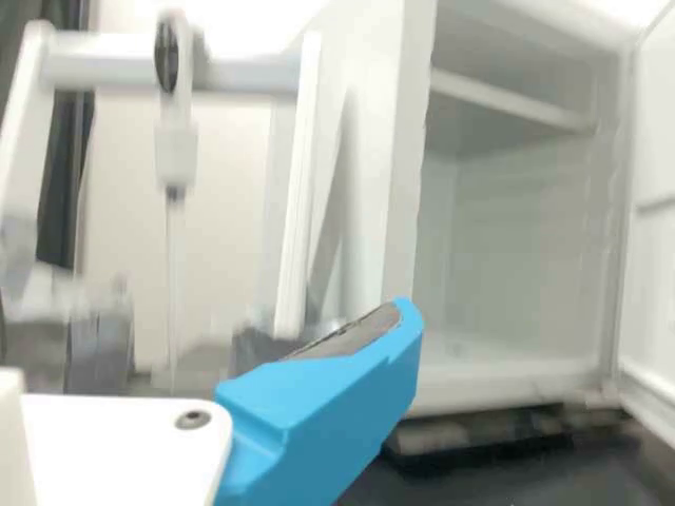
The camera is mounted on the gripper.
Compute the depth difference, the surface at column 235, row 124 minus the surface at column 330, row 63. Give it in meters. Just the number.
0.82
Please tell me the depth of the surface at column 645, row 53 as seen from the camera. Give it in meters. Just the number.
0.50
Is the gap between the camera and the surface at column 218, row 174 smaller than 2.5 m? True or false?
true
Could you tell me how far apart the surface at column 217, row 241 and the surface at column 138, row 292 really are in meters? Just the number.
0.27
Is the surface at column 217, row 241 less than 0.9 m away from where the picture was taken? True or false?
false
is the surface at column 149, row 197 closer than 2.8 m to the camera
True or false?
true
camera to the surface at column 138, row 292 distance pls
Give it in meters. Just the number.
1.34
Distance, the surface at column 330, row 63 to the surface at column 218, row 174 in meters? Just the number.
0.89
